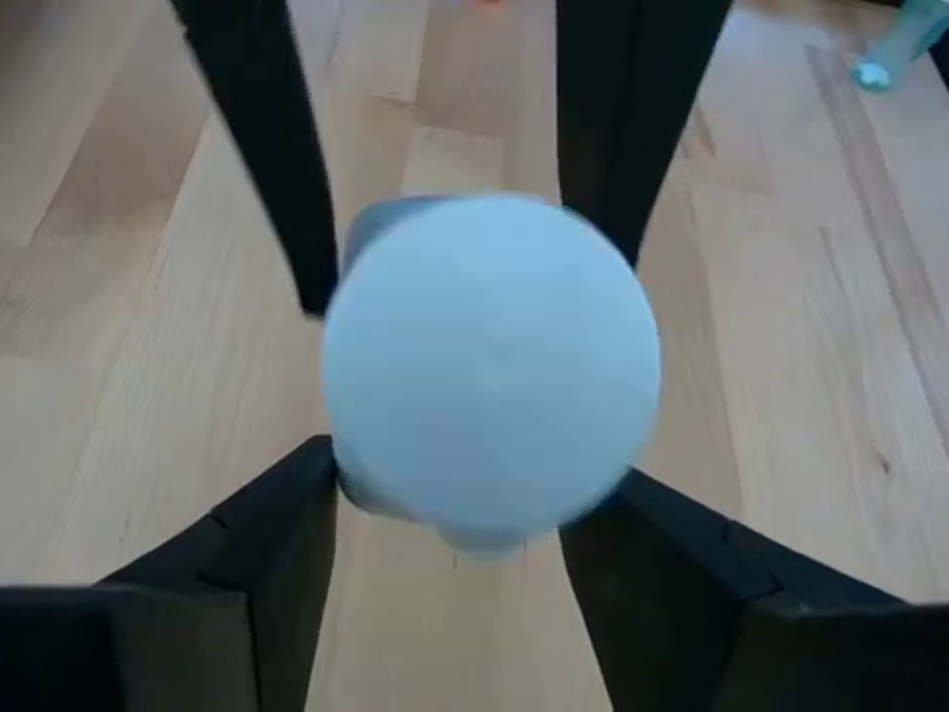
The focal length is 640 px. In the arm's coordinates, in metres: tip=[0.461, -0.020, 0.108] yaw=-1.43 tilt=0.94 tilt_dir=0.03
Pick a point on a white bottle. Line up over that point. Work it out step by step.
White bottle: pixel (491, 345)
Going straight down, the gripper lands at: (452, 473)
Error right in the image ≈ -0.006 m, after correcting for the viewing angle (in raw pixels, the point is right of the landing spot)
Error up in the image ≈ -0.004 m
Image right, in the arm's axes = (cos(yaw), sin(yaw)) = (cos(-1.43), sin(-1.43)) = (0.140, -0.990)
Image up, in the arm's axes = (-sin(yaw), cos(yaw)) = (0.990, 0.140)
Move = error right × image right + error up × image up = -0.006 × (0.140, -0.990) + (-0.004) × (0.990, 0.140) = (-0.005, 0.005) m
Target = tip + move = (0.461, -0.020) + (-0.005, 0.005) = (0.456, -0.015) m
Distance to move = √((-0.005)² + 0.005²) = 0.007 m
Lined up already (within 0.02 m)? 0.007 < 0.02, so yes
